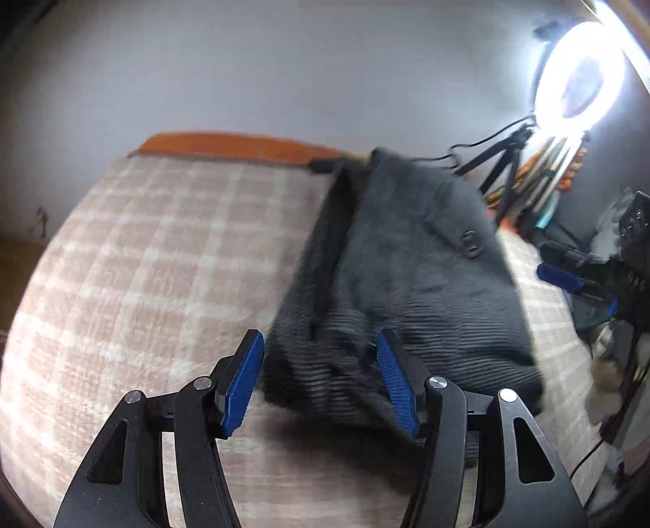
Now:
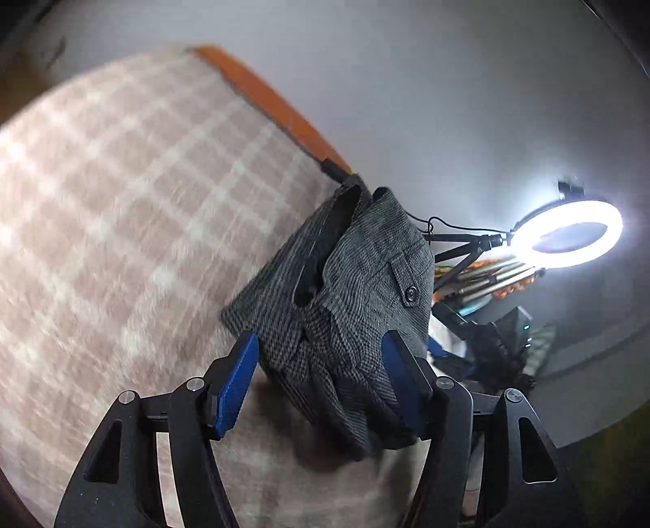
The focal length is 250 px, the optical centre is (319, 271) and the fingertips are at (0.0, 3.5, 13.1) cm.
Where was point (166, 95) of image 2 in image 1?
[126, 207]
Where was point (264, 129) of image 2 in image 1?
[232, 175]
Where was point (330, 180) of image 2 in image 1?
[325, 176]
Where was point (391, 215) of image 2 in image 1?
[396, 173]
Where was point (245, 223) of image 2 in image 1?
[245, 275]
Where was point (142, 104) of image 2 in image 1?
[110, 228]
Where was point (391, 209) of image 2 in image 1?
[392, 167]
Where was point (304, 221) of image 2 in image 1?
[309, 233]
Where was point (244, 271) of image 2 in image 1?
[261, 323]
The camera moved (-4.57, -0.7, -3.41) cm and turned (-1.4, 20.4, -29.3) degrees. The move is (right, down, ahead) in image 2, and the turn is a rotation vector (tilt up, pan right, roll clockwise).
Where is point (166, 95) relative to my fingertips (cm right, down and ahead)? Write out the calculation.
In image 1: (126, 207)
Lens distortion: significant, but it mostly cancels in the depth
With the camera's turn undone = (126, 207) rotated by (1.4, -20.4, 29.3) degrees = (19, 18)
Parallax in x = 19 − 166 = -147 px
Pixels from centre = 19 − 319 = -300 px
Depth = (focal length × move right − pixels from centre × move ahead) ÷ parallax = (250 × (-4.57) − (-300) × (-3.41)) ÷ (-147) = (-1142.5 − 1023) ÷ (-147) = -2165.5 ÷ (-147) = 14.7 cm
Right of the camera ≈ -13.5 cm
Down from the camera ≈ -15.5 cm
Offset = (right, down, depth) − fingertips = (-13.5, -15.5, 14.7) − (0.0, 3.5, 13.1) = (-13.5, -19.0, 1.6) cm
Between the fingers? no
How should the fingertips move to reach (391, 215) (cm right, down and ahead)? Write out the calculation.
In image 1: (396, 173)
Lens distortion: too large to triangulate
Depth ≈ 26.8 cm
Right of the camera ≈ 8.0 cm
Down from the camera ≈ -6.2 cm
Offset = (right, down, depth) − fingertips = (8.0, -6.2, 26.8) − (0.0, 3.5, 13.1) = (8.0, -9.7, 13.7) cm
Between the fingers? no
